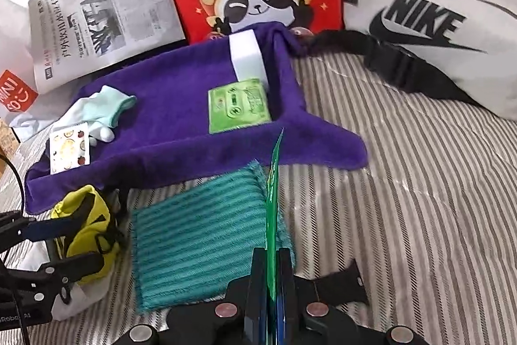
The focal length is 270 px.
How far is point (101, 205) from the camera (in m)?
0.208
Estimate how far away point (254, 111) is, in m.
0.227
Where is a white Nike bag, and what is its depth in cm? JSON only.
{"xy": [472, 6], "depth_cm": 17.0}
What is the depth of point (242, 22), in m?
0.320
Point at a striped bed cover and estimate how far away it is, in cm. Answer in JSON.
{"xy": [465, 224], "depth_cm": 16.7}
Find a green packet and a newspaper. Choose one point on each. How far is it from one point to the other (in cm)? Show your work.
Green packet: at (239, 104), depth ≈ 23.4 cm
Newspaper: at (109, 10), depth ≈ 29.0 cm
Difference in the image plane ≈ 28.5 cm
Depth difference = 29.0 − 23.4 = 5.6 cm
Distance = √(difference in the image plane² + depth difference²) = √(28.5² + 5.6²) = 29.0 cm
